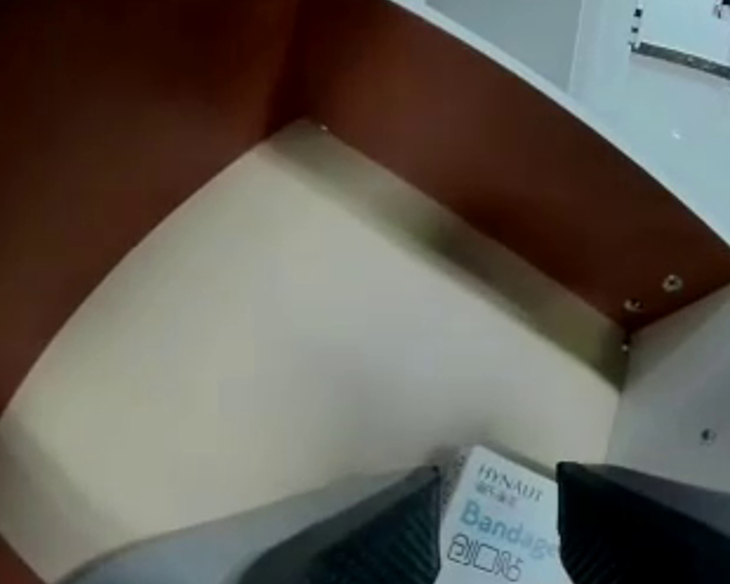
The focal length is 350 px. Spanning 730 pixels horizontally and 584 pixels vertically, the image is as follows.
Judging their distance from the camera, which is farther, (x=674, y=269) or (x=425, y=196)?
(x=425, y=196)

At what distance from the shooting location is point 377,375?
0.568 feet

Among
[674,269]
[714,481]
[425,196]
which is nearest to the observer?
[714,481]

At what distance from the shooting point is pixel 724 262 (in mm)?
123

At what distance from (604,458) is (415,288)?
0.495ft

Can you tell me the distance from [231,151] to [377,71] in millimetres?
92

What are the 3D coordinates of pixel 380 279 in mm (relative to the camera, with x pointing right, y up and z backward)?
(8, 7, -196)

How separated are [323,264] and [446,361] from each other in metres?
0.081

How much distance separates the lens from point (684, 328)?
150 mm

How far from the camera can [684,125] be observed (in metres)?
1.104

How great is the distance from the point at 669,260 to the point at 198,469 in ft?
0.823

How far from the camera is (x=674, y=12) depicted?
1338mm

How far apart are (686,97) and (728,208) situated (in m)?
1.028

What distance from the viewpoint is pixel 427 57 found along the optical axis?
6.15 inches

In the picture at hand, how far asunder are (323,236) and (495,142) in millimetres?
104

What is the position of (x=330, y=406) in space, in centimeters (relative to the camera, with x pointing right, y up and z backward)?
(-1.7, -5.1, -16.4)

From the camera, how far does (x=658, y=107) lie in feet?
3.960

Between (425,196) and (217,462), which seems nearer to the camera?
(217,462)

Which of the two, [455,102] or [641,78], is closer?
[455,102]

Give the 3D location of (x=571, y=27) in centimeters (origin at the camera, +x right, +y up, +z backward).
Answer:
(31.6, 47.4, -46.4)

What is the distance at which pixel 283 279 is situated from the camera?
0.616 ft

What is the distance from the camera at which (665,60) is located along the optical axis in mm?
1567

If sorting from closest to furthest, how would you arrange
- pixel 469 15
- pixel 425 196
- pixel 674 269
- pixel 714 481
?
pixel 714 481
pixel 674 269
pixel 425 196
pixel 469 15
